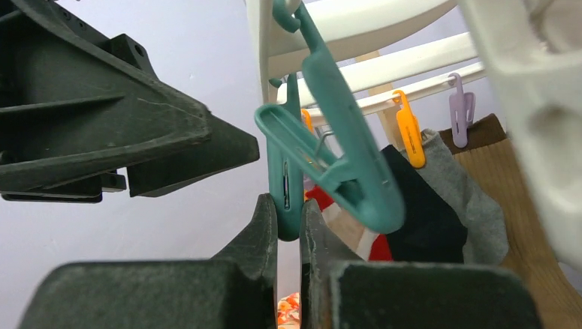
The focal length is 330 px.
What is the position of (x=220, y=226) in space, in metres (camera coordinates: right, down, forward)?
(-0.150, 0.133, 0.691)

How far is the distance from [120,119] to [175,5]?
67.0 centimetres

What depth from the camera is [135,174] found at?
0.577ft

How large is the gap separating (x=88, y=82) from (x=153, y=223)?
1.845 feet

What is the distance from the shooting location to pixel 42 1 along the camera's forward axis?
12.8cm

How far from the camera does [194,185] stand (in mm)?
670

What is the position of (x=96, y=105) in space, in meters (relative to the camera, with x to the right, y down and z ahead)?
(-0.069, -0.021, 0.115)

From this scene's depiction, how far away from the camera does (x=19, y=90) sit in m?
0.123

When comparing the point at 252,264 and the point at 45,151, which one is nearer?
the point at 252,264

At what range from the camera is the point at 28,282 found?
526mm

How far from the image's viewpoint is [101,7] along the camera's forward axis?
1.995 ft

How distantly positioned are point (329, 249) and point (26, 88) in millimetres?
127

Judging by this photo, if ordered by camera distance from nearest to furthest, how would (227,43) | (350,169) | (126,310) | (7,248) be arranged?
(126,310) < (350,169) < (7,248) < (227,43)

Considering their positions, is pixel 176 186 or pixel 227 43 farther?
pixel 227 43

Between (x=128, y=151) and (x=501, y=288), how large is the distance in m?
0.110

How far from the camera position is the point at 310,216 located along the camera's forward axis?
0.375 ft

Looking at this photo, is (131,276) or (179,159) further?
(179,159)

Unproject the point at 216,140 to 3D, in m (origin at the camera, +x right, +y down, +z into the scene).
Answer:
(-0.038, -0.012, 0.167)

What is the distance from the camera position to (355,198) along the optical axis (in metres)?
0.105

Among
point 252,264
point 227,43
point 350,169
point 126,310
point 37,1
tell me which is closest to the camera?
point 126,310

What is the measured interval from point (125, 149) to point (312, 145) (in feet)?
0.208

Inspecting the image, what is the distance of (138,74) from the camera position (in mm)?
114

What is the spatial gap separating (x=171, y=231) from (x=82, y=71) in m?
0.571
